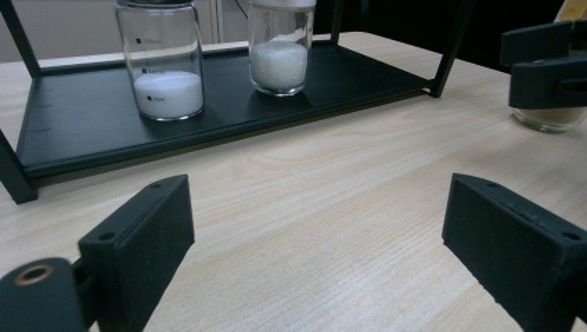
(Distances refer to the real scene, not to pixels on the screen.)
distance the spot at pixel (388, 198) and the spot at pixel (344, 155)
Use a full sentence.
From the spot at pixel (388, 198) to the spot at pixel (344, 155) it is 5.4 cm.
Who is nearer to the camera, the spot at pixel (482, 273) or the spot at pixel (344, 155)? Use a full sentence.
Of the spot at pixel (482, 273) and the spot at pixel (344, 155), the shallower in depth is the spot at pixel (482, 273).
Checking: how far is the spot at pixel (20, 43) from my camera right now? Tell me briefly.
The spot at pixel (20, 43) sits 28.3 cm from the camera.
How far away does the spot at pixel (158, 40) sit from the point where this was shot? Use a full sentence.
The distance from the camera to the spot at pixel (158, 40) is 20.8 cm.
Estimate how far from the lens the spot at pixel (294, 61) is. Use a full sentence.
The spot at pixel (294, 61) lies at roughly 27.5 cm from the camera.
how far away is the spot at pixel (158, 51) from the camera in this shot
Use a full sentence.
The distance from the camera to the spot at pixel (158, 51) comes out to 21.2 cm.
the depth at the spot at pixel (388, 198)? Use a full sentence.
The camera is separated from the spot at pixel (388, 198) by 19.7 cm.
